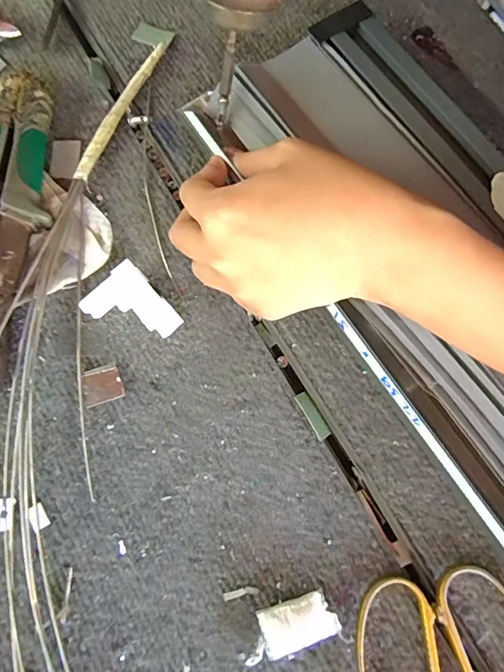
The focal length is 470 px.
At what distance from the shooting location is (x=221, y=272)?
0.747 feet

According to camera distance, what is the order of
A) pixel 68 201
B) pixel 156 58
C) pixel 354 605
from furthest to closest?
pixel 156 58 > pixel 68 201 > pixel 354 605

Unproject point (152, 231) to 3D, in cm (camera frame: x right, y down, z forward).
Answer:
(-6.1, -6.4, 28.0)

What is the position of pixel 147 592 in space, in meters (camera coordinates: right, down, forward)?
(-0.053, 0.129, 0.241)

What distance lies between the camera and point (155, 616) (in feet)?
0.783

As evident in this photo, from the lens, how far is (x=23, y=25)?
1.020 feet

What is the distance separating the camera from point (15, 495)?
0.245 meters

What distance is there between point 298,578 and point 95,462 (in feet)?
0.396

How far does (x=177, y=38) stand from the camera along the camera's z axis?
313 millimetres

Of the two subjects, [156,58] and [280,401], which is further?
[156,58]

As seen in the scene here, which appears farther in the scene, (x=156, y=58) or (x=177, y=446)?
(x=156, y=58)

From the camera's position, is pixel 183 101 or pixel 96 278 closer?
pixel 96 278

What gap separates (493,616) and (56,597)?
218mm

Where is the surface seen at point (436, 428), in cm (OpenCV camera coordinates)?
(9.6, 4.8, 25.0)

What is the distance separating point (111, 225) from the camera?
0.278m

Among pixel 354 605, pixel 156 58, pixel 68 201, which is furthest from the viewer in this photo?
pixel 156 58

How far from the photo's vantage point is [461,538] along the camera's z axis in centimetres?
25.0

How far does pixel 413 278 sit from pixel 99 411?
17.6 cm

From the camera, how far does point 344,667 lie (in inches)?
9.32

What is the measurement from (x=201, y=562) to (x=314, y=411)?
0.098m

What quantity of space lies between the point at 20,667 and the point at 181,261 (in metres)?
0.222

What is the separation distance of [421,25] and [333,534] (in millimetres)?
338

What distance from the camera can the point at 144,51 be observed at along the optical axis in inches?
12.20
